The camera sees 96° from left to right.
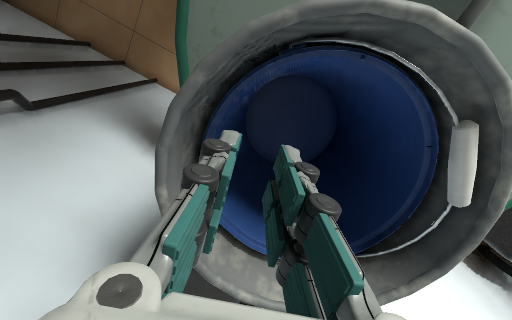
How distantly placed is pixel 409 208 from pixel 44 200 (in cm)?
55.5

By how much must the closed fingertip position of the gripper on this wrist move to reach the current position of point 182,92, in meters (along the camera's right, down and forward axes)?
(-0.057, -0.069, 0.039)

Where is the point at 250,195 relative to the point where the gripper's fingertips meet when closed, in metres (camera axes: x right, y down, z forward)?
(-0.007, 0.047, 0.255)

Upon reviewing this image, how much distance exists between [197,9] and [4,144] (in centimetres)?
44.3

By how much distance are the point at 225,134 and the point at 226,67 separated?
9.4 centimetres

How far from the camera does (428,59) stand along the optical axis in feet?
0.70

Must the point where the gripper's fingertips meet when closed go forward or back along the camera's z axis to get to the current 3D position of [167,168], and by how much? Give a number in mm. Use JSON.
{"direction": "forward", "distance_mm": 78}

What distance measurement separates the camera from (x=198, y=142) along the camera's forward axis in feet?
0.96

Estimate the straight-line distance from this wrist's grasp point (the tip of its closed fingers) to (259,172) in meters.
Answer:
0.34

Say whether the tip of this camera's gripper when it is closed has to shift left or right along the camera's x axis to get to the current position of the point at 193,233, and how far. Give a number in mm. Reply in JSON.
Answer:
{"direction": "left", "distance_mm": 18}

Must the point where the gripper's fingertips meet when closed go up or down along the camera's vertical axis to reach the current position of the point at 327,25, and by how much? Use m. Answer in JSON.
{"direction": "up", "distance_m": 0.130}

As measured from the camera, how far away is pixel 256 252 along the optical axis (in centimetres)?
34.3

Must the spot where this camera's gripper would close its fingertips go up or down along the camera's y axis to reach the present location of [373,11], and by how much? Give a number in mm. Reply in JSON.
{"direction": "up", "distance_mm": 119}

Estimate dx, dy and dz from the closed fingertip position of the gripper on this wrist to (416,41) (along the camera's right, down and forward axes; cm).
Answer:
(13.8, -11.5, 4.9)

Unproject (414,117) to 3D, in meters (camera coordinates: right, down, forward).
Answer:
(0.184, -0.049, 0.271)

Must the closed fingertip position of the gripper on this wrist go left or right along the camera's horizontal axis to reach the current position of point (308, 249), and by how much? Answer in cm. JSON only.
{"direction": "right", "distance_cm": 2.3}

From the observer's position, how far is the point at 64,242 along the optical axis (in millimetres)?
347

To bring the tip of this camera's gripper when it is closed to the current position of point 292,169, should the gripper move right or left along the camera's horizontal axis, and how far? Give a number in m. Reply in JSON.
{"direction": "right", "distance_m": 0.022}

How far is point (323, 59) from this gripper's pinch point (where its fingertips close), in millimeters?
190

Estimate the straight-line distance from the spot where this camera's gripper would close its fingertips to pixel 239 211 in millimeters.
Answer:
213
